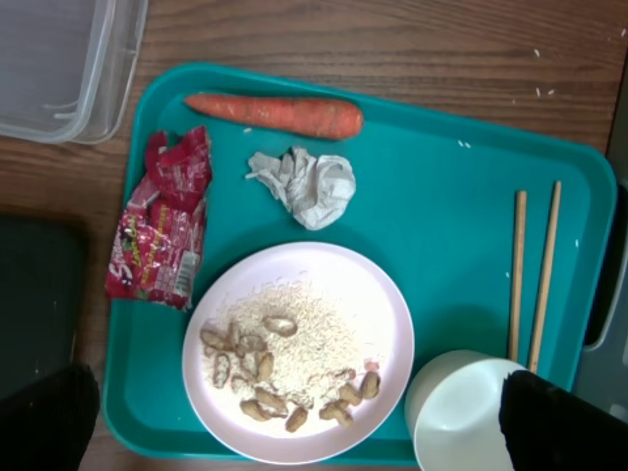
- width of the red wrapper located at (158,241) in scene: 5.4 cm
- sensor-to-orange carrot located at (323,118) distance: 30.6 cm
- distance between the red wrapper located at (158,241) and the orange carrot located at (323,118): 14.7 cm
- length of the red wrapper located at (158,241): 11.4 cm
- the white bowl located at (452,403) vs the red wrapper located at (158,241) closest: The red wrapper
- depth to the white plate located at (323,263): 33.7 cm
